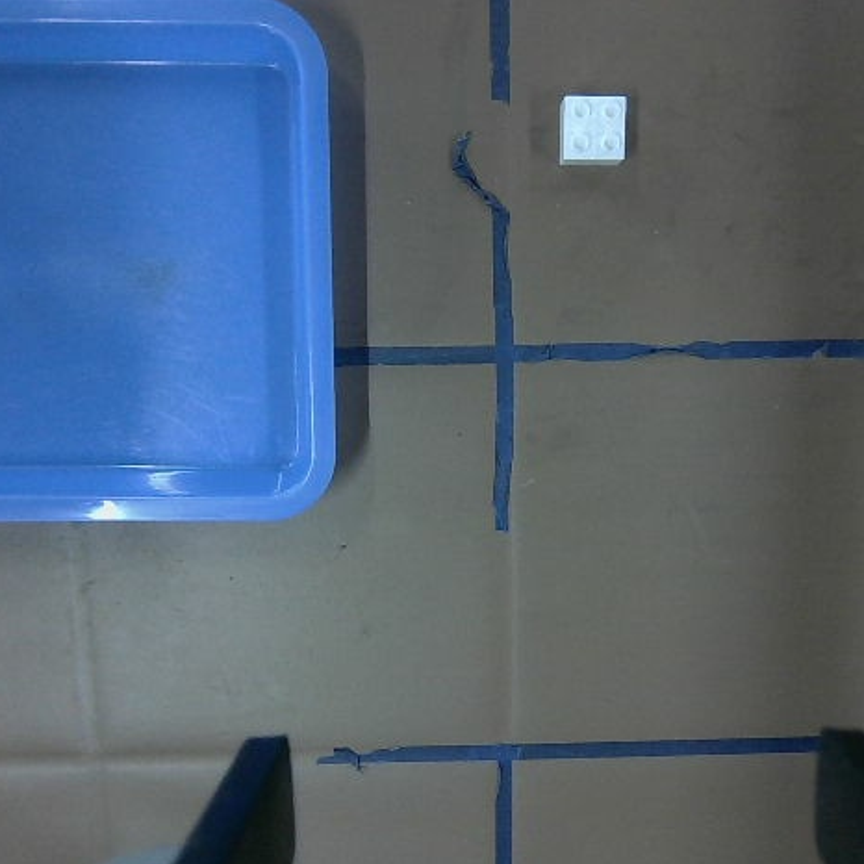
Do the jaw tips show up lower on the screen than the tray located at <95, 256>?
yes
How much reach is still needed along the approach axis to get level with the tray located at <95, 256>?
12.7 in
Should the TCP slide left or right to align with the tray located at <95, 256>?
left
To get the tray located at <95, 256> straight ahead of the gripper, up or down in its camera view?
up
